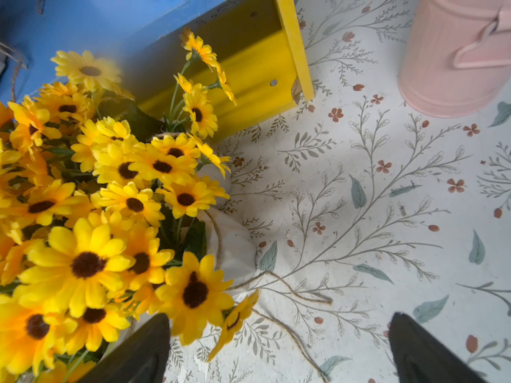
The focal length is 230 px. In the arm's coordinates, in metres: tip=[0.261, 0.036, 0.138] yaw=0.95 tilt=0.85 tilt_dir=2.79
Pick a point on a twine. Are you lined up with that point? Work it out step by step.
Twine: pixel (287, 329)
Going straight down, the gripper lands at: (324, 305)
Error right in the picture ≈ -0.036 m
Error up in the picture ≈ -0.021 m
Picture right, in the arm's axes = (cos(yaw), sin(yaw)) = (cos(0.95), sin(0.95)) = (0.582, 0.813)
Picture up, in the arm's axes = (-sin(yaw), cos(yaw)) = (-0.813, 0.582)
Move = error right · picture right + error up · picture up = -0.036 · (0.582, 0.813) + (-0.021) · (-0.813, 0.582) = (-0.004, -0.041) m
Goal = tip + move = (0.261, 0.036) + (-0.004, -0.041) = (0.257, -0.005) m
Distance to move = √((-0.004)² + (-0.041)²) = 0.041 m
Lined up (within 0.02 m)? 0.041 ≥ 0.02, so no
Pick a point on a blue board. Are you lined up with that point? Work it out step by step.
Blue board: pixel (114, 28)
Going straight down, the gripper lands at: (324, 305)
Error right in the picture ≈ -0.137 m
Error up in the picture ≈ 0.195 m
Picture right, in the arm's axes = (cos(yaw), sin(yaw)) = (cos(0.95), sin(0.95)) = (0.582, 0.813)
Picture up, in the arm's axes = (-sin(yaw), cos(yaw)) = (-0.813, 0.582)
Move = error right · picture right + error up · picture up = -0.137 · (0.582, 0.813) + 0.195 · (-0.813, 0.582) = (-0.238, 0.002) m
Goal = tip + move = (0.261, 0.036) + (-0.238, 0.002) = (0.023, 0.038) m
Distance to move = √((-0.238)² + 0.002²) = 0.238 m
Lined up (within 0.02 m)? 0.238 ≥ 0.02, so no
